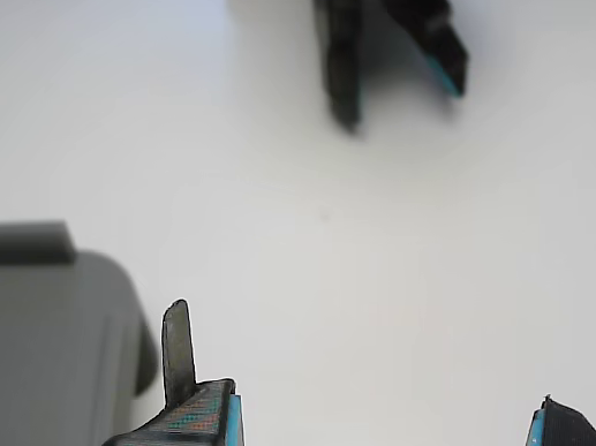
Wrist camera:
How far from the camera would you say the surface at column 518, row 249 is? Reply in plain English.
Measured from the camera, the surface at column 518, row 249 is 386 mm away.
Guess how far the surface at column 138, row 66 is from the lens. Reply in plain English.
The camera sees the surface at column 138, row 66 at a depth of 478 mm.
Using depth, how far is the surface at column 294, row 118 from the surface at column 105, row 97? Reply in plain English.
Measured point to point, the surface at column 294, row 118 and the surface at column 105, row 97 are 117 mm apart.
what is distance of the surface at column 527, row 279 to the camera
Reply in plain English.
Measured from the camera, the surface at column 527, row 279 is 375 mm away.
